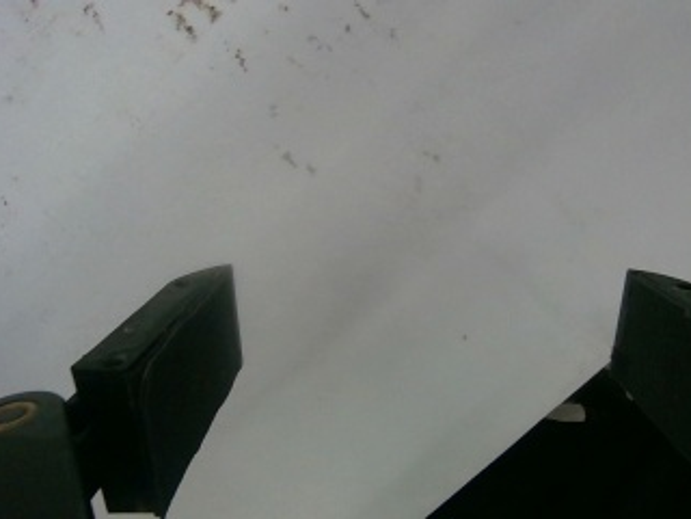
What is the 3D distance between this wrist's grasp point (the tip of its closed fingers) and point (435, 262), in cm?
9.4

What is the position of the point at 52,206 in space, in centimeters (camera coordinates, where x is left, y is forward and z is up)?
(12.6, 21.1, 2.3)

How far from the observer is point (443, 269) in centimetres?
20.4

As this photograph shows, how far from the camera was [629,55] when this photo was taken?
0.186m

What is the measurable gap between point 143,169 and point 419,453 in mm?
176

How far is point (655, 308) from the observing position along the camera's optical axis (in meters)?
0.081

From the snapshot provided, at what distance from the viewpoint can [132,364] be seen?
0.066 metres

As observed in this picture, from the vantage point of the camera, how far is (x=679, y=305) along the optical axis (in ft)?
0.246

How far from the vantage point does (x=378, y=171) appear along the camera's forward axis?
0.200 meters

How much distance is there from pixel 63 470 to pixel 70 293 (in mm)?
184

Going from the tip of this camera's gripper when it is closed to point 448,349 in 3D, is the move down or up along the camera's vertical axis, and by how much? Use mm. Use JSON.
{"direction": "down", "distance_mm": 33}

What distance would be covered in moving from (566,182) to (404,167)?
70 mm

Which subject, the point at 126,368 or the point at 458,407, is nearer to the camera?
the point at 126,368

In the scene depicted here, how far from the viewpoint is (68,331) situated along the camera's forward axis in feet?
0.717

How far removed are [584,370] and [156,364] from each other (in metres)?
0.195

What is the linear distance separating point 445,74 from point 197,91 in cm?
10.4

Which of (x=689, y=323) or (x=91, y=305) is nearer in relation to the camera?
(x=689, y=323)

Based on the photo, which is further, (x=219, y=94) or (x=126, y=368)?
(x=219, y=94)

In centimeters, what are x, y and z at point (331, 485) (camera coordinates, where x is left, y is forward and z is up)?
(0.6, 22.1, -10.6)

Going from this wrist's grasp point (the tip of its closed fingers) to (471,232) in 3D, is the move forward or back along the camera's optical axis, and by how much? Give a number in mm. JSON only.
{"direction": "forward", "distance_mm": 88}

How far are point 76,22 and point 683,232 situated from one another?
0.272 meters

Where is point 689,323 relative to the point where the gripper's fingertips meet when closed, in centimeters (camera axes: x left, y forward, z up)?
(-3.9, -4.0, -0.3)

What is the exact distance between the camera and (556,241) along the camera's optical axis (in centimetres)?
19.9

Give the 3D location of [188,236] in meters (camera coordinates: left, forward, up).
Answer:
(0.067, 0.209, 0.010)

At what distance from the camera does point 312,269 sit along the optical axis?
0.207m
